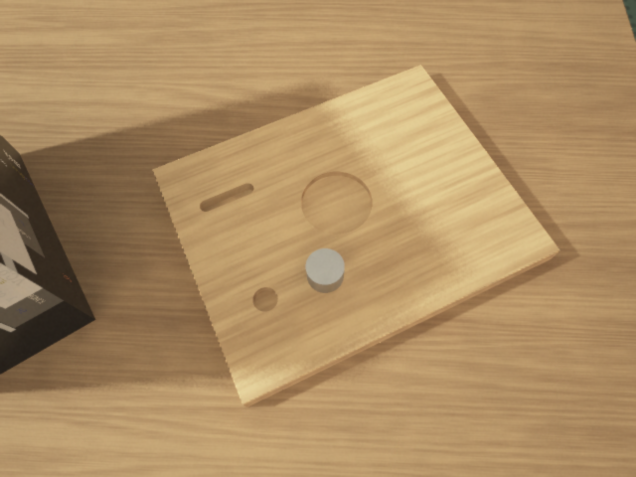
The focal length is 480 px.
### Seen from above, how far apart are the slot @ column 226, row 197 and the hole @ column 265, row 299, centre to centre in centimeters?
7.5

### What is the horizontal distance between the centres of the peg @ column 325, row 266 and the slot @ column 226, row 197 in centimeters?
8.4

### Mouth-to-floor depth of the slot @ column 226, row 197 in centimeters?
0.9

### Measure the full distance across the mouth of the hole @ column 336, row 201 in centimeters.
4.6

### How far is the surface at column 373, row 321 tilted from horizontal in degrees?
0

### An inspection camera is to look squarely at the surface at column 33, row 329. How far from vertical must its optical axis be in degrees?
90

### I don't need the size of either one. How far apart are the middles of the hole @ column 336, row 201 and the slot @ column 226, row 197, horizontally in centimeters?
7.2

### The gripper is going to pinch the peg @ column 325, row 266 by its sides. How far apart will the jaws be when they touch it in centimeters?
2.2

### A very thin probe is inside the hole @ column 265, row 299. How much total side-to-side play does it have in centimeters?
1.5

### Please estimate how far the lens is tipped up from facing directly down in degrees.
25

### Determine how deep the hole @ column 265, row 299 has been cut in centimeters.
0.7

